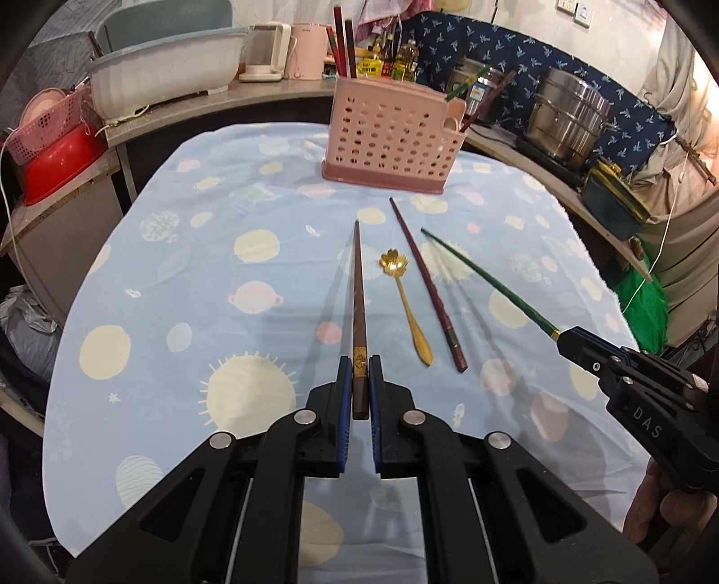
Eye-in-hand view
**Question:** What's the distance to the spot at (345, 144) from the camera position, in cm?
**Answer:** around 31.9 cm

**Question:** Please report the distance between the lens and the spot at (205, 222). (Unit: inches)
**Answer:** around 10.3 in

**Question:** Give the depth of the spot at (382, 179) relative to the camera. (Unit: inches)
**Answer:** around 14.2 in

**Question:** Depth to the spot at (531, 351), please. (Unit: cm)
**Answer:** around 22.7 cm

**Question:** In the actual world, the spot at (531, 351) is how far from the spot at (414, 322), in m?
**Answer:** around 0.126 m

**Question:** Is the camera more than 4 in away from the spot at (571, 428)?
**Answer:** yes

